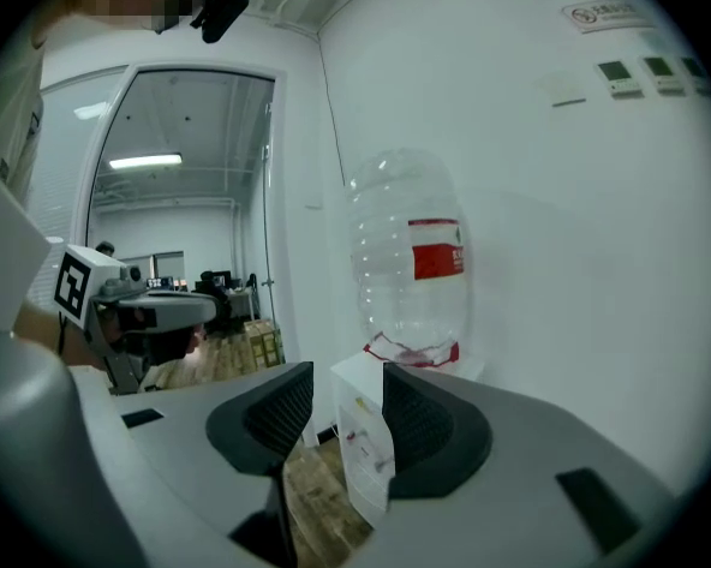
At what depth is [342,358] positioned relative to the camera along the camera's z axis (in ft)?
3.162

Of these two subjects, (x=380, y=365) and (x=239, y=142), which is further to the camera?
(x=239, y=142)

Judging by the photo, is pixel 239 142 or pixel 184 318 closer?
pixel 184 318

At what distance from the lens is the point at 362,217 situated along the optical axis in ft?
1.115

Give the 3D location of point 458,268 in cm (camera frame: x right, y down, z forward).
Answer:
(18.6, -2.7, 30.6)

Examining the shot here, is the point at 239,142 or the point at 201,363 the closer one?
the point at 201,363

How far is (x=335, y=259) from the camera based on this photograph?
0.882 metres

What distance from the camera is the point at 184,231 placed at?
9.719ft

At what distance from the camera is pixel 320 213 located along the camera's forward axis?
901mm

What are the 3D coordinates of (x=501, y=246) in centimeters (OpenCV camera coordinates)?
(33.2, -8.1, 34.8)

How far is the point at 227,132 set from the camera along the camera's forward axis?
6.514 ft

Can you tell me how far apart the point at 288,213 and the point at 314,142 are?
1.539 feet

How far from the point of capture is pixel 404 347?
364 millimetres

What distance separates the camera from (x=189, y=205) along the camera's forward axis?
2947 mm

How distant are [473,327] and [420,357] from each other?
18.4cm

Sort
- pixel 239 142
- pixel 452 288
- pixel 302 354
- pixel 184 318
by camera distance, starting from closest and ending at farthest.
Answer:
pixel 184 318, pixel 452 288, pixel 302 354, pixel 239 142

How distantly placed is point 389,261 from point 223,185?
4.653 m

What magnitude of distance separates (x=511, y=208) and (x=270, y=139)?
106.2 centimetres

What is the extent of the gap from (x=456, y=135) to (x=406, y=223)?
35.2 cm

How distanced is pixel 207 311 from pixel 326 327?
82.9cm

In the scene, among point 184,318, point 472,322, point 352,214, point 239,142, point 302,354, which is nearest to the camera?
point 184,318

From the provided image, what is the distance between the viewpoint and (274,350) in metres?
1.880

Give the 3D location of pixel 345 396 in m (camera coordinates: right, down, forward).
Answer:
(-0.023, 0.274, 0.403)
